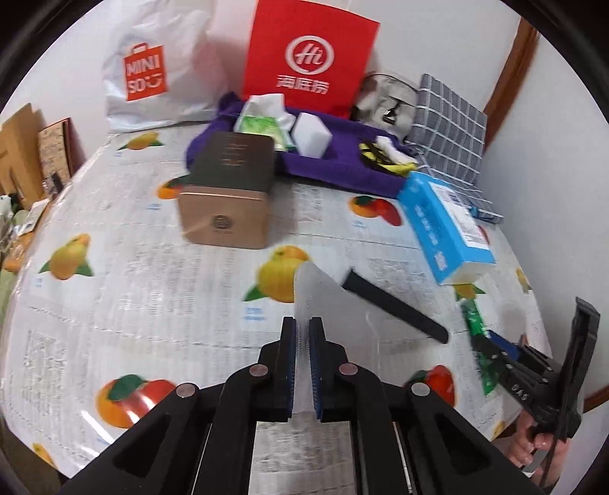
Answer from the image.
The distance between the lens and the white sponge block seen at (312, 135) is 30.1 centimetres.
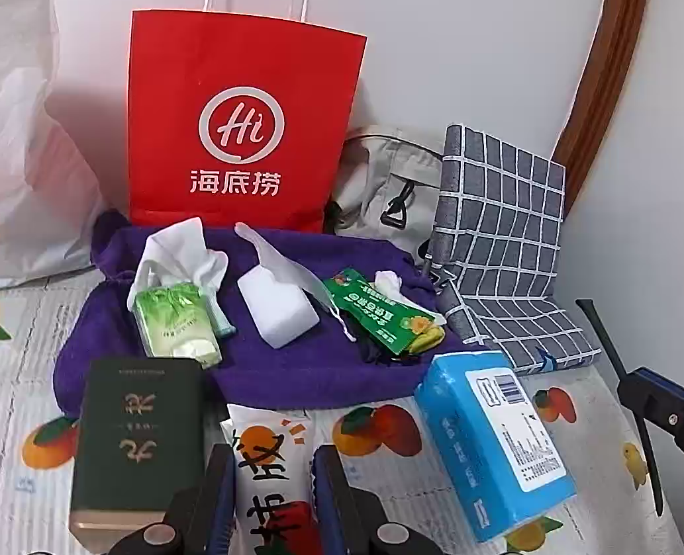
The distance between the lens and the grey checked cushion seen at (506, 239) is 52.0 centimetres.
